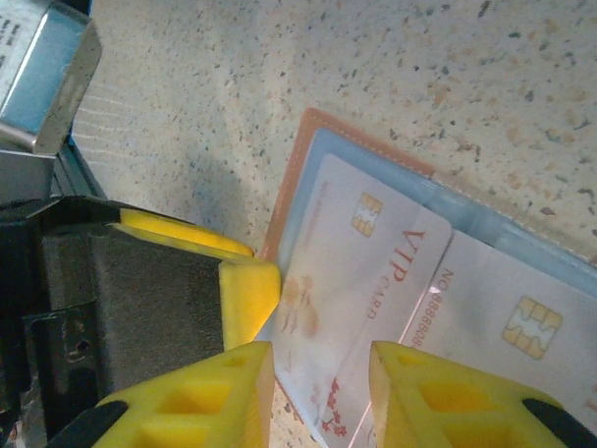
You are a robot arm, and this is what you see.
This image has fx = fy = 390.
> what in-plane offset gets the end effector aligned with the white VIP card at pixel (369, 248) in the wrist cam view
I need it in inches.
Right by 0.6 inches / up by 0.3 inches.
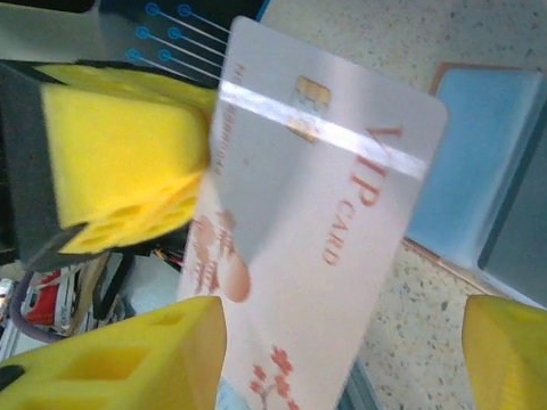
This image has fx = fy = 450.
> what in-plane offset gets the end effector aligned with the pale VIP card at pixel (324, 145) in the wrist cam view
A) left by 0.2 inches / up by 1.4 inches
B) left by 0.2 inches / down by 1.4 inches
A) left by 0.2 inches / up by 1.4 inches
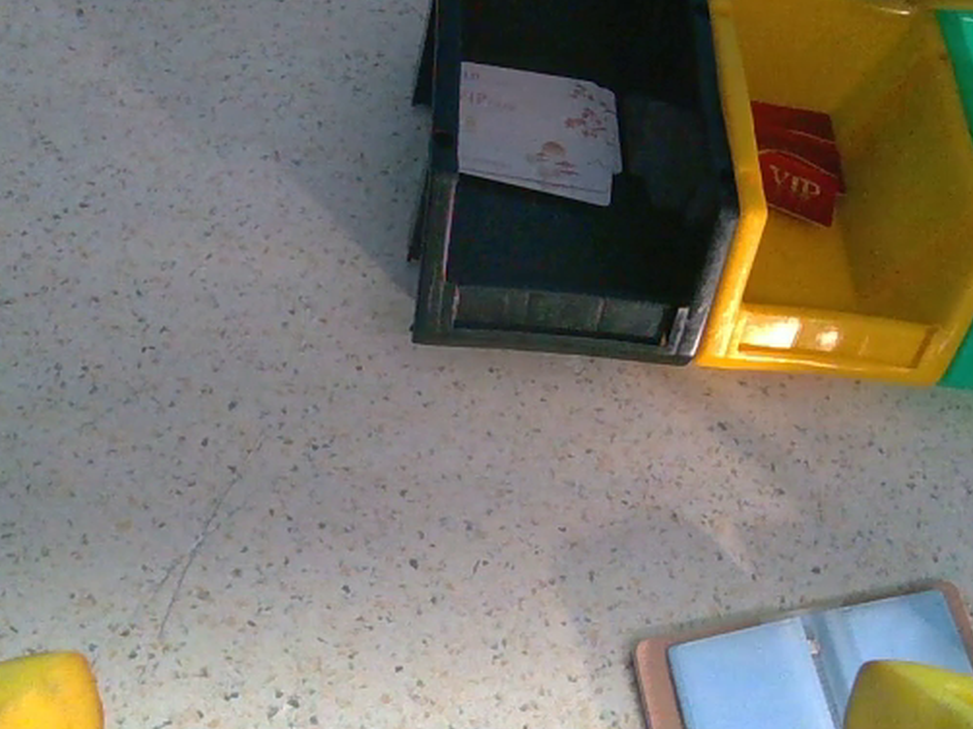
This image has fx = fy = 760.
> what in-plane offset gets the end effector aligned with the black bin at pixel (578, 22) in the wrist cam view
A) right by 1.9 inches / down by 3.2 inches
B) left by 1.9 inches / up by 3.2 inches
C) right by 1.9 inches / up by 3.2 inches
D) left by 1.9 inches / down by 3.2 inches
C) right by 1.9 inches / up by 3.2 inches
